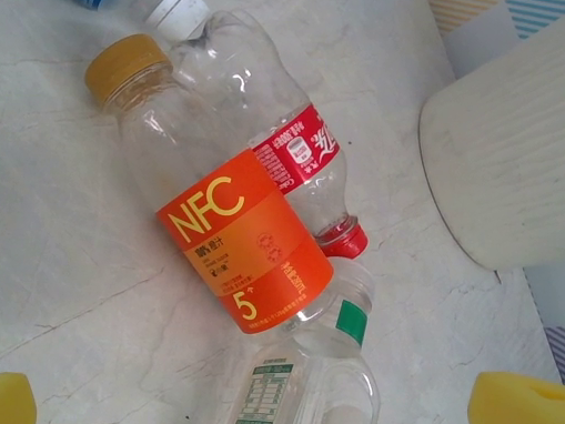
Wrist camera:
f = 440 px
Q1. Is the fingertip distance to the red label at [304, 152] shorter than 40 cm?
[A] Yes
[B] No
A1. [A] Yes

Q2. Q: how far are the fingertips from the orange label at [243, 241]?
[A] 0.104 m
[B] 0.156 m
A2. [A] 0.104 m

